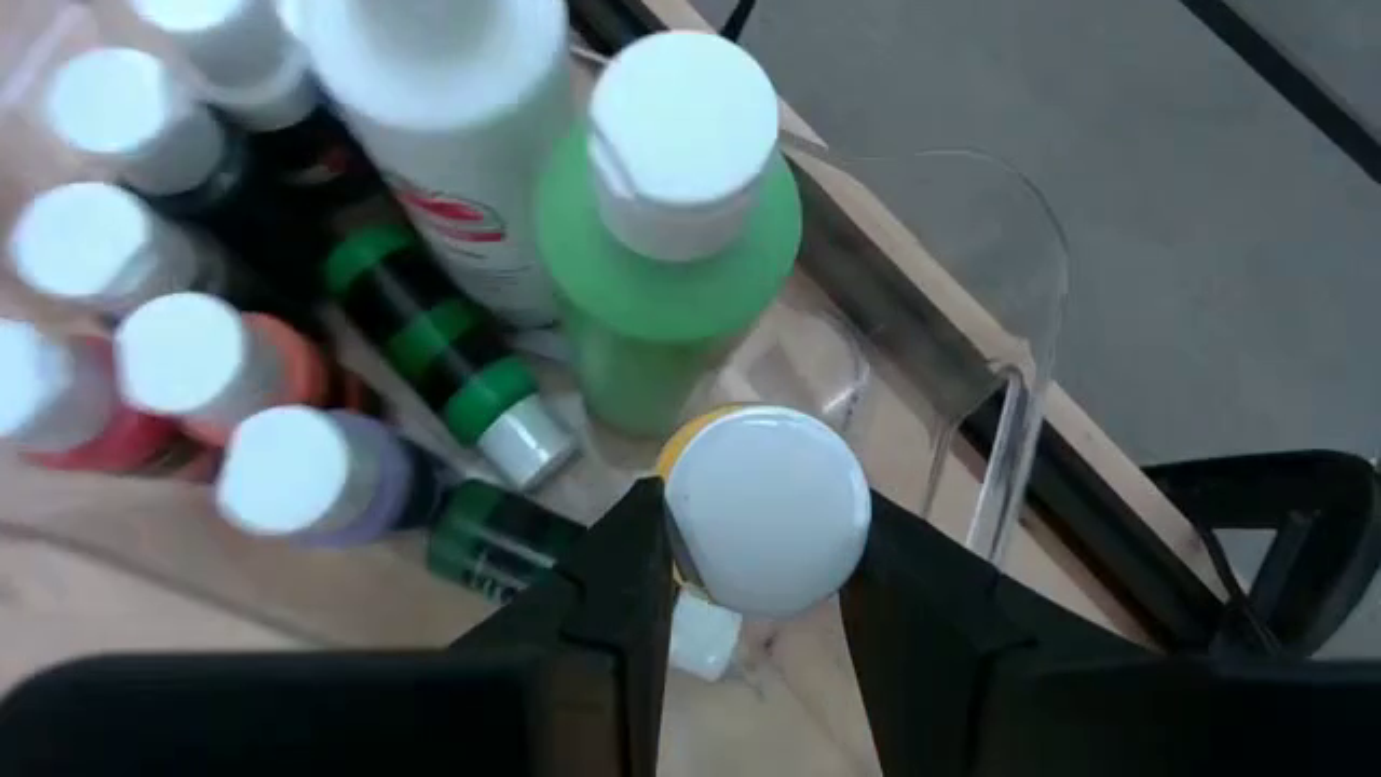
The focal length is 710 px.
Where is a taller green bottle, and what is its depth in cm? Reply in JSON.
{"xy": [670, 197], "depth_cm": 10.4}
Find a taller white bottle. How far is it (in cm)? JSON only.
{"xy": [443, 72], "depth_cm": 13.0}
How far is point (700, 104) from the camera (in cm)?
10.4
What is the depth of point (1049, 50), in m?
1.302
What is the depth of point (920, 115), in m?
1.244
